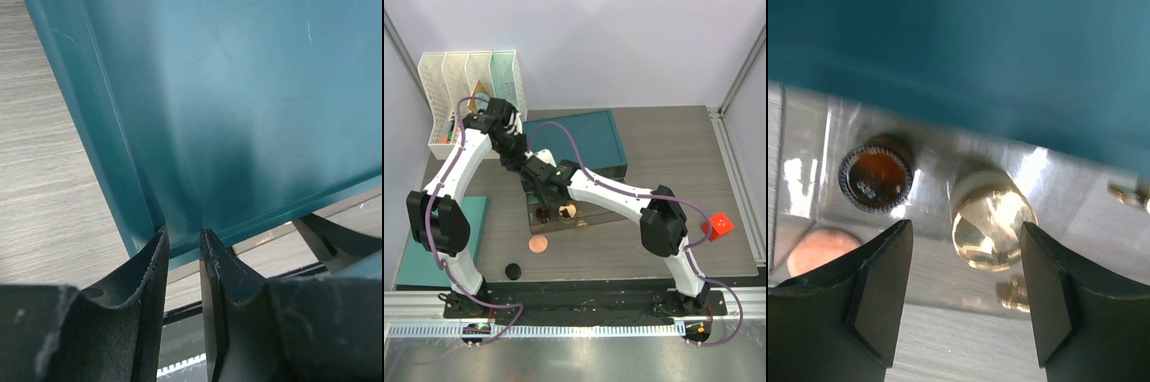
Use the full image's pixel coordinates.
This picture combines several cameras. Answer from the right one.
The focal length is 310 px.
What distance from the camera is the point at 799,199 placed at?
235mm

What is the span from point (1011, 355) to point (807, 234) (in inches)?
8.62

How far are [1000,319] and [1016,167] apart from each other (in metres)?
0.144

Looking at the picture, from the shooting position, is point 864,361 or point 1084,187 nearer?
point 864,361

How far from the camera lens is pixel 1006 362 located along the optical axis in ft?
0.993

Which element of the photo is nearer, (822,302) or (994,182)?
(822,302)

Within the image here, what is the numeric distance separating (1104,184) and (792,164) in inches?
9.41

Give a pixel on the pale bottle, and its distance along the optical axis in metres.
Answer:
(989,219), 0.180 metres

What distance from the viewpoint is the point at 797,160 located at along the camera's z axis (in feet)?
0.741

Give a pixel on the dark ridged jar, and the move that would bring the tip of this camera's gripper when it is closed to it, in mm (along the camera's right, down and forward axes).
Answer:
(875, 177), offset (-54, -26, 44)

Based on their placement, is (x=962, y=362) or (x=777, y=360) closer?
(x=777, y=360)

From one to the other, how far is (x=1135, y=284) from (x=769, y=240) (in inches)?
10.05

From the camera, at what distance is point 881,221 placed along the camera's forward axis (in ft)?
0.805

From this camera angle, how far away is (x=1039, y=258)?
0.339 feet

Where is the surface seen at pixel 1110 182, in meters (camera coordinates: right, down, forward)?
(0.123, -0.007, 0.248)

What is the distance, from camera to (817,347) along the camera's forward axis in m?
0.063

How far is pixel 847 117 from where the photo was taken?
0.717 ft

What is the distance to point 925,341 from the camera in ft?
0.940

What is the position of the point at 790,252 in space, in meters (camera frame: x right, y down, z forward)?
(-0.132, 0.048, 0.248)
